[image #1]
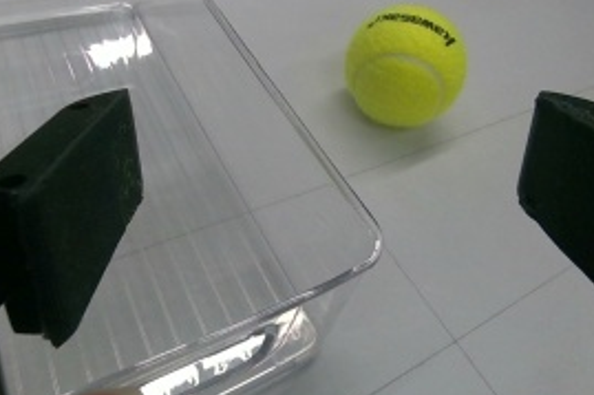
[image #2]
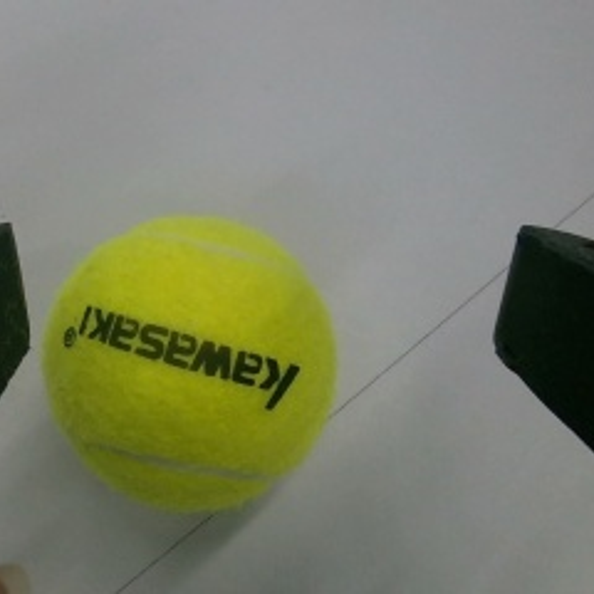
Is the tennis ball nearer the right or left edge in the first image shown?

right

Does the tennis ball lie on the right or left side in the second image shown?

left

